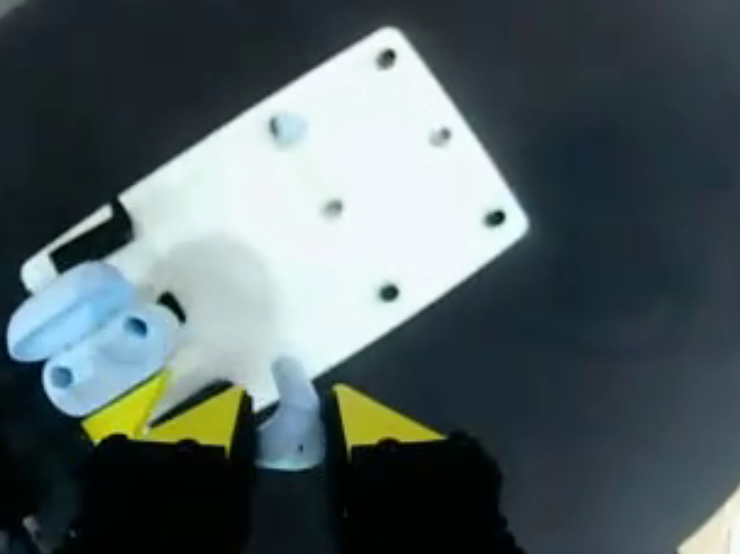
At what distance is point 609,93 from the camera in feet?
1.066

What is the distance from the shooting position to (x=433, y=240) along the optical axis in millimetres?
312

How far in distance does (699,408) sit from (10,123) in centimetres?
55.9

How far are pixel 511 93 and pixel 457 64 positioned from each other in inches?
1.61

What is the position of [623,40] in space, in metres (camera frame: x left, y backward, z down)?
(-0.196, -0.325, -0.168)

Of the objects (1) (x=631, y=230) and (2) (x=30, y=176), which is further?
(1) (x=631, y=230)

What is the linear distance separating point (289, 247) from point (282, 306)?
0.116ft

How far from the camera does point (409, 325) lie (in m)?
0.317

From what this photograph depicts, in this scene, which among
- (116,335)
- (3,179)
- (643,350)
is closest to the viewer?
(116,335)

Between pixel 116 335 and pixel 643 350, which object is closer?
pixel 116 335

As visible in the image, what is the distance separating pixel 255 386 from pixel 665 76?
36.7cm

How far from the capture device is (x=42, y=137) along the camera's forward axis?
0.291 m

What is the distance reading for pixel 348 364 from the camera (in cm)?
31.4

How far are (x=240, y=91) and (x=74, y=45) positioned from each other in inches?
5.16

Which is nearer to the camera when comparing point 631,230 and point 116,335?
point 116,335

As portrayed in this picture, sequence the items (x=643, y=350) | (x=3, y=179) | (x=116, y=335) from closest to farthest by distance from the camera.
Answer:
1. (x=116, y=335)
2. (x=3, y=179)
3. (x=643, y=350)

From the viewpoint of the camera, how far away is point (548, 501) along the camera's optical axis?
1.093ft

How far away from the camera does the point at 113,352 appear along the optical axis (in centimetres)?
15.2

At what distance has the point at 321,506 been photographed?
31.6 centimetres

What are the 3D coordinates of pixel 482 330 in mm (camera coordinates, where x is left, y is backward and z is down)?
(-71, -322, 35)

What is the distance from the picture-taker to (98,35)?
0.292 meters

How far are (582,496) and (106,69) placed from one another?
0.452 metres

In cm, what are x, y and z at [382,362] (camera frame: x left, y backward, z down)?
(-0.8, -31.6, 5.3)
